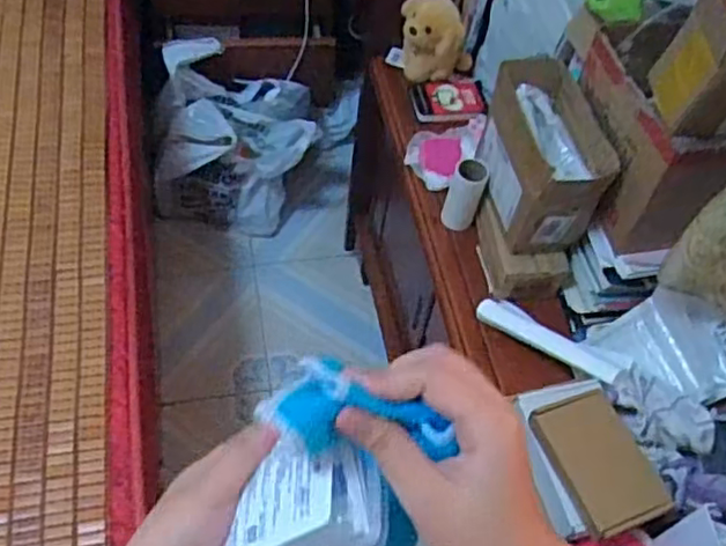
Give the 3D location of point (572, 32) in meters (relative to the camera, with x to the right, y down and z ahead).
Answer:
(0.284, -0.325, 1.003)

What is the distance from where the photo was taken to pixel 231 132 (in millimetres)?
1613

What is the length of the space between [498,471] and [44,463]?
0.706m

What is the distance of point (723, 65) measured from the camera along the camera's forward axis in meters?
0.659

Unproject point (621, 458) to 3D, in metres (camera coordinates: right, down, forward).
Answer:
(0.264, 0.190, 0.757)

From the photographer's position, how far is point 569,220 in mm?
884

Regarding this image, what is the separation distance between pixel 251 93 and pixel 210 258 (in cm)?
38.3

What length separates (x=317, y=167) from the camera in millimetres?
1885

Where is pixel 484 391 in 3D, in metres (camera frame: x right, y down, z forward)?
(0.054, 0.053, 0.330)

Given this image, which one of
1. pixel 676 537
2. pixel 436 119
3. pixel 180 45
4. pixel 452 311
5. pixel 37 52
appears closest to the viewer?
pixel 676 537

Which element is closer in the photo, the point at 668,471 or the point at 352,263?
the point at 668,471

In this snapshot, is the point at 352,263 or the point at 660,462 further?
the point at 352,263

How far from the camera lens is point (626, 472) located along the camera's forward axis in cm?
75.1

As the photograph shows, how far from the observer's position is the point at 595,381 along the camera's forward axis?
836mm

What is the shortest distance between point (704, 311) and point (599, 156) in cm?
21.1

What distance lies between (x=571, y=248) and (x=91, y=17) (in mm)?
955

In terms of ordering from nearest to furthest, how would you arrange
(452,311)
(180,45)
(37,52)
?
(452,311) < (37,52) < (180,45)

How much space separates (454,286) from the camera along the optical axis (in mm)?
986

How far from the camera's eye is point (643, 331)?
867 millimetres

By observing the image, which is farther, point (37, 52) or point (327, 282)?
point (327, 282)

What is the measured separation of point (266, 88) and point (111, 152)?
1.858 feet

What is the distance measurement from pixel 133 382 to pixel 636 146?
66.6 centimetres

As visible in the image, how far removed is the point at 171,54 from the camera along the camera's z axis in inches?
61.04
